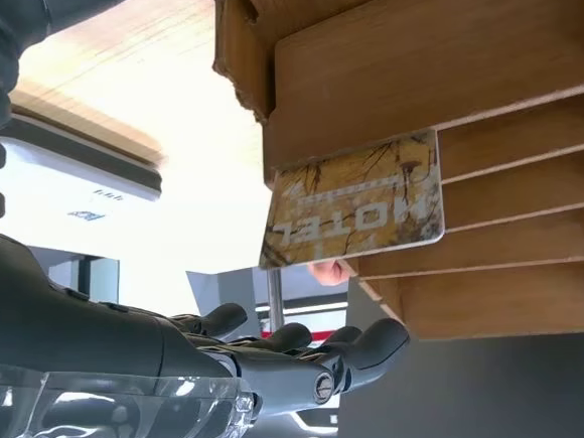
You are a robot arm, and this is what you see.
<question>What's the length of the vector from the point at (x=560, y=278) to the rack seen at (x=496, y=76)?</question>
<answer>14.0 centimetres.</answer>
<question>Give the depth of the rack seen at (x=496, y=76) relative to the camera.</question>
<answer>11.9 centimetres.</answer>
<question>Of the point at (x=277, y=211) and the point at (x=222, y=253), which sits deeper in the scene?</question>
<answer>The point at (x=222, y=253).</answer>
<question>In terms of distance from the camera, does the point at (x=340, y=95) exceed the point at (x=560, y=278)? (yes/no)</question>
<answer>No.</answer>
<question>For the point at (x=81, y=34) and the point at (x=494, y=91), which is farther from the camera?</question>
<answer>The point at (x=81, y=34).</answer>
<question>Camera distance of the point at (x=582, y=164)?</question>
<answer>15.0 centimetres.</answer>
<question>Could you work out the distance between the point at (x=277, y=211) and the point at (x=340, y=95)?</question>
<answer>4.4 centimetres.</answer>
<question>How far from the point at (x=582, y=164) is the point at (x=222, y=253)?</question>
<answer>51.9 centimetres.</answer>
